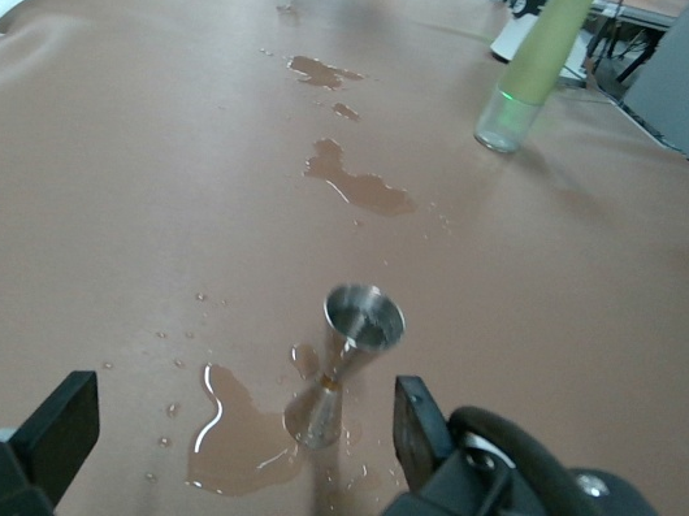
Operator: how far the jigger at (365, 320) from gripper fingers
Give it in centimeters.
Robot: Approx. 15.1 centimetres.
